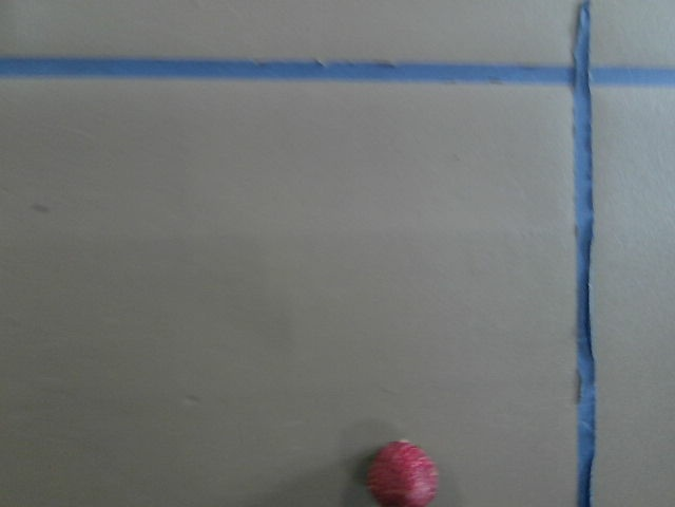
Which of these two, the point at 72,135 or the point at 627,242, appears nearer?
the point at 72,135

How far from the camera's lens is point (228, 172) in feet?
0.78

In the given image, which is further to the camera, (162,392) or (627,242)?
(627,242)

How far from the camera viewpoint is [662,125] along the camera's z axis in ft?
0.84

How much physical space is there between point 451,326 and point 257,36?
0.17 meters

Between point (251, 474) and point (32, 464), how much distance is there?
0.334 ft

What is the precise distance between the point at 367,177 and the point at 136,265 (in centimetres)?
11.9

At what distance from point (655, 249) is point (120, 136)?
27.6 centimetres

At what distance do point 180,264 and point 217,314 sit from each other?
3.0 centimetres

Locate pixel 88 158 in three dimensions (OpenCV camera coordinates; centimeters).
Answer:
(-11.8, -4.6, 23.1)

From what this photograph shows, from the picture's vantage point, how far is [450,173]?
0.25 m

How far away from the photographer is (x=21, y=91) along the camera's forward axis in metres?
0.23

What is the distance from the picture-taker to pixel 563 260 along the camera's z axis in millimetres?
252

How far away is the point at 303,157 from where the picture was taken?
0.788ft

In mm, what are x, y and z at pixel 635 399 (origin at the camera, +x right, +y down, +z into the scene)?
(155, 75, 255)

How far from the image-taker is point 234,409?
23.6 cm

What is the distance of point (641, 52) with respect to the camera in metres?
0.26

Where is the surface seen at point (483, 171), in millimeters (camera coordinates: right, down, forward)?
(74, -43, 248)

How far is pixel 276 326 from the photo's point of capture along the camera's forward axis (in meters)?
0.24

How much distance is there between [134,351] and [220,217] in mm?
75
